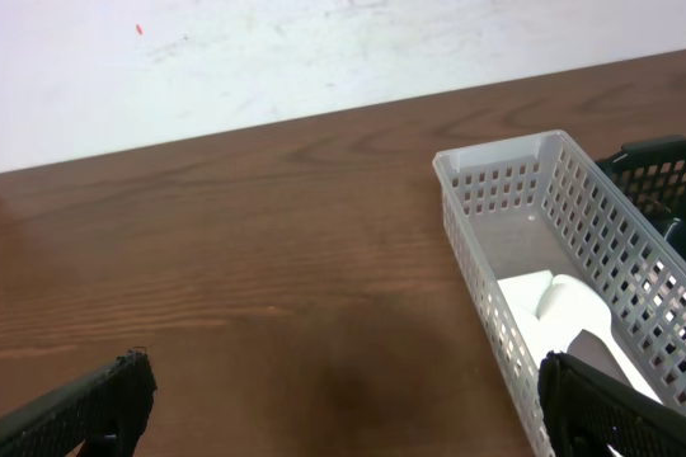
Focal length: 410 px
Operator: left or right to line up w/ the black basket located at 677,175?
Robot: right
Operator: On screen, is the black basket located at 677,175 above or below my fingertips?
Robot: above
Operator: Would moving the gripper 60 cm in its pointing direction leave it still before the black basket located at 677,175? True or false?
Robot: false
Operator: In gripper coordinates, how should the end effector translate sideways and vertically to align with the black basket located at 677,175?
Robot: right: 29.9 cm, down: 4.5 cm
